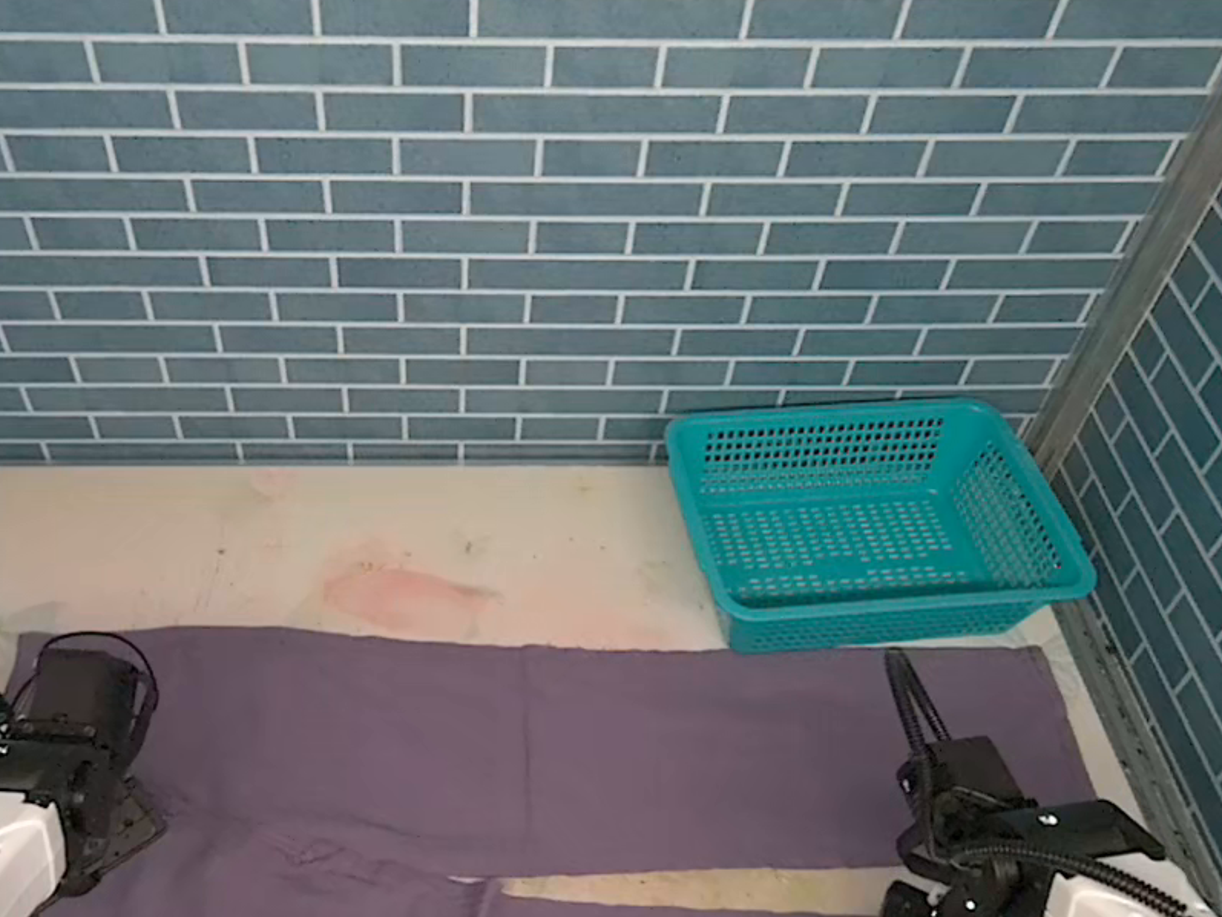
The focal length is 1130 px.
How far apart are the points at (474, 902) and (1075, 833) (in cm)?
44.6
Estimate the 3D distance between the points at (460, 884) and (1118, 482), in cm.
77.1
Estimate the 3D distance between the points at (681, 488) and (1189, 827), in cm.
55.0
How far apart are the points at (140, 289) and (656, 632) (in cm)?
60.4
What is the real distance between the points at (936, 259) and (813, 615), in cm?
36.7
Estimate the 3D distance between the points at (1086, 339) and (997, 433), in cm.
13.0
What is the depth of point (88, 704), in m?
0.683
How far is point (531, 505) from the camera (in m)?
1.218
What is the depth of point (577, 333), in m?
1.133
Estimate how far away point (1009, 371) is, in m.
1.183
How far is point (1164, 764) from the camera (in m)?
1.061
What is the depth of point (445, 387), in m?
1.191
